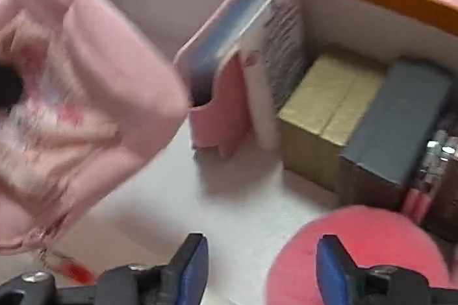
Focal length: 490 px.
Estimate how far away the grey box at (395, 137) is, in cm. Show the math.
Physical size ≈ 3.7 cm
Edge pixels: (360, 120), (425, 151)
Size in pixels = sqrt((425 - 360)^2 + (151 - 120)^2) = 72 px
Depth = focal length * physical size / size in pixels = 490 * 3.7 / 72 = 25.2 cm
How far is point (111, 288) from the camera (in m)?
0.086
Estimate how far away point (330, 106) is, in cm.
27.1
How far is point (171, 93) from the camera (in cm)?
18.7
